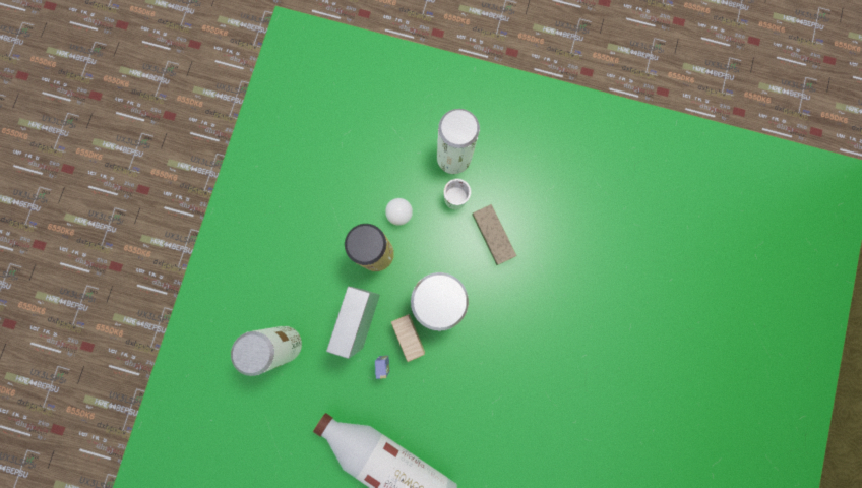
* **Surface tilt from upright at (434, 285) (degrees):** 90
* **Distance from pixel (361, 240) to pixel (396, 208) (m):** 0.12
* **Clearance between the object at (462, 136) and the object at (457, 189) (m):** 0.02
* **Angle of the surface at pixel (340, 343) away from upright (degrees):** 90
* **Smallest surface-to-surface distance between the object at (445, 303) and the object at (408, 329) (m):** 0.01
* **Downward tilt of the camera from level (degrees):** 83
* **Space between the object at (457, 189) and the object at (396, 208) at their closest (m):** 0.05
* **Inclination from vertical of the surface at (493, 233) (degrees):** 90
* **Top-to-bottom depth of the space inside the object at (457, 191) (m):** 0.04
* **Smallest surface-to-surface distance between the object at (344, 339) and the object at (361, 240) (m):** 0.03
